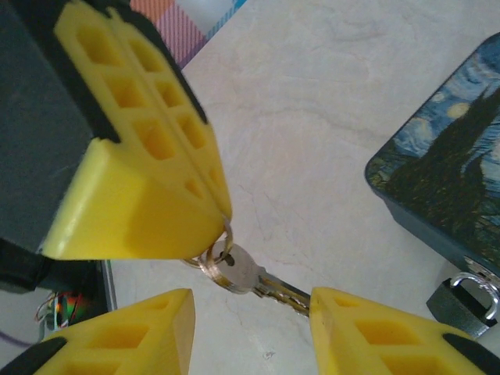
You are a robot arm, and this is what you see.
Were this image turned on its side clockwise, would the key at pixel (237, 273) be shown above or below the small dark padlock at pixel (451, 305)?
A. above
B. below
A
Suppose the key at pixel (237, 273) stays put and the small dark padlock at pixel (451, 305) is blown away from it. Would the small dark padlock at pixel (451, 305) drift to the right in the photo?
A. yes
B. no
A
